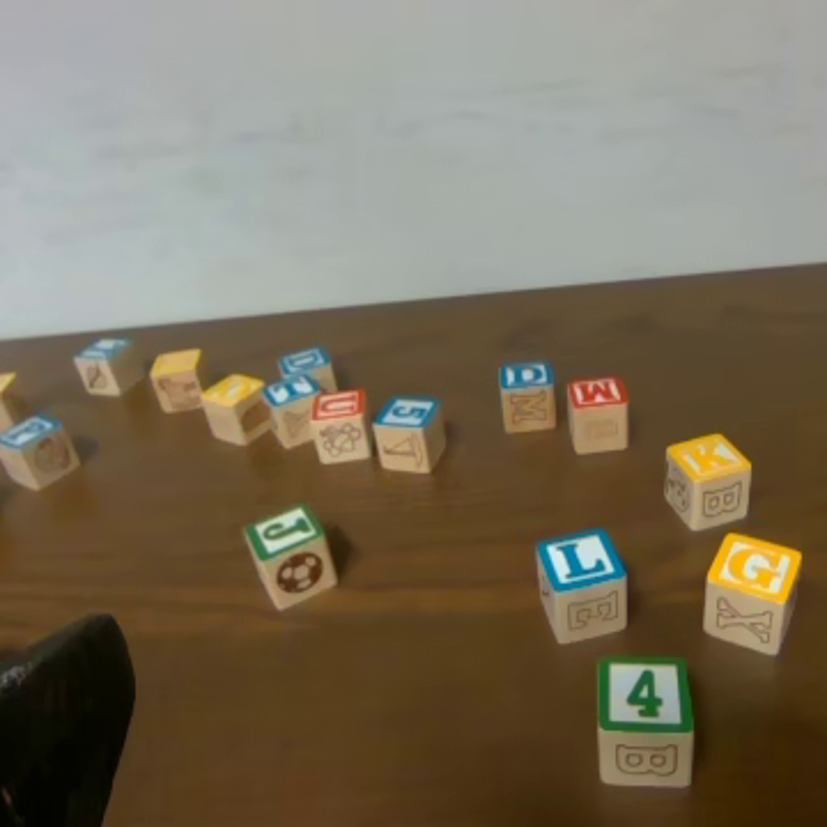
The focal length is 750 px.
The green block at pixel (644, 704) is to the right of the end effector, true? yes
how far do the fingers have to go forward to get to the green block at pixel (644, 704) 0.110 meters
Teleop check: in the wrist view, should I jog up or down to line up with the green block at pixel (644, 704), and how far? down: 0.118 meters
